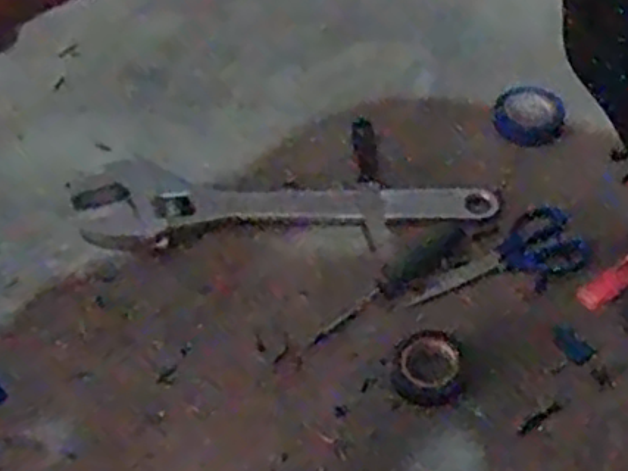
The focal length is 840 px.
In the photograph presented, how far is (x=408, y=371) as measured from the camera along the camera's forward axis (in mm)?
645

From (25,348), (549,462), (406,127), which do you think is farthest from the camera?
(406,127)

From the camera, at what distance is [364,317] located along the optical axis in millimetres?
683

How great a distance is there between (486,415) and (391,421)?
70 mm

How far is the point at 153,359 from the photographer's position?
26.45 inches

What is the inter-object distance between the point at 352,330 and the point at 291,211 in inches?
5.34

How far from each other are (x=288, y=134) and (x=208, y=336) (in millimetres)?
233

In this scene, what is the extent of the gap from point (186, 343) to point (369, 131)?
10.75 inches

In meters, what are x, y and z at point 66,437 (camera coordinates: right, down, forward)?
(-0.165, 0.141, 0.633)

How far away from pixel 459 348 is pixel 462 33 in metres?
0.373

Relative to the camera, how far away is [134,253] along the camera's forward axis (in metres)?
0.721

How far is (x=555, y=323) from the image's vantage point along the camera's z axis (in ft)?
2.138

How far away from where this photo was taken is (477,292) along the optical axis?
2.241ft

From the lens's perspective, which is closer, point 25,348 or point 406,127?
point 25,348

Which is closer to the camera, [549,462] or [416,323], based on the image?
[549,462]

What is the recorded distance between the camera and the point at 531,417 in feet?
1.975

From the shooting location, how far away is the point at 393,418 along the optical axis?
622 mm

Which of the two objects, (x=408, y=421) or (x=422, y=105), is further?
(x=422, y=105)

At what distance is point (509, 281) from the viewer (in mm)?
684

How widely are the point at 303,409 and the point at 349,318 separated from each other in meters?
0.086

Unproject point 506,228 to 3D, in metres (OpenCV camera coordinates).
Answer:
(0.167, -0.006, 0.720)

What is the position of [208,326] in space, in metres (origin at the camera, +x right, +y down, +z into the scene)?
(-0.078, 0.071, 0.688)

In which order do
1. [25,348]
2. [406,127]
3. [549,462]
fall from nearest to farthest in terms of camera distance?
[549,462]
[25,348]
[406,127]
